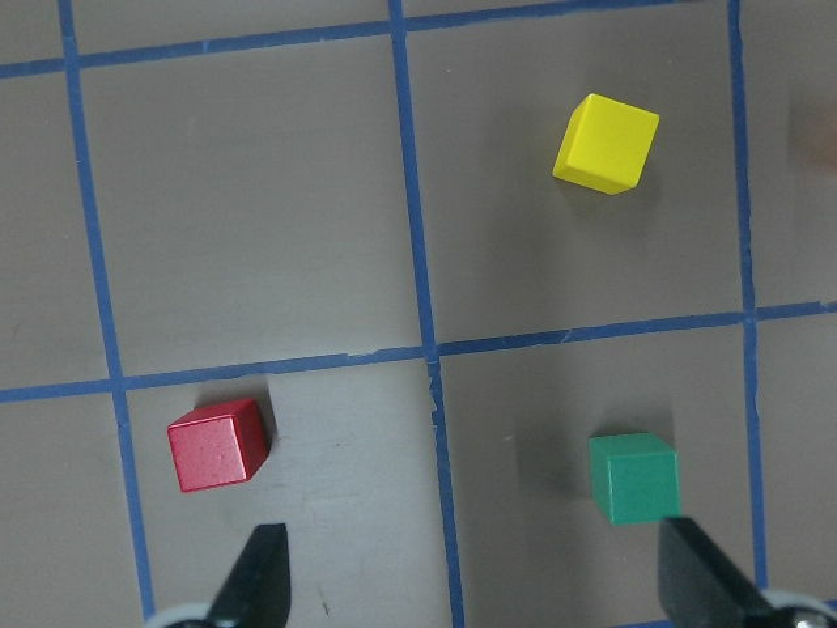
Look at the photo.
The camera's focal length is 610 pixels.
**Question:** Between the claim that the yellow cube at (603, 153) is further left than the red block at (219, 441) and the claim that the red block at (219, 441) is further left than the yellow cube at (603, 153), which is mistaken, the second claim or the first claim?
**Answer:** The first claim.

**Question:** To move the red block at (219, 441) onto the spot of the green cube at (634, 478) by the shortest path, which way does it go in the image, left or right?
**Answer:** Right.

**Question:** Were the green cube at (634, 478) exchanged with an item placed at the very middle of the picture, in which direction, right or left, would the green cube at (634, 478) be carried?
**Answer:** Left.

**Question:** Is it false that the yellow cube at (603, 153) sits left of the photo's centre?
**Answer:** Yes.

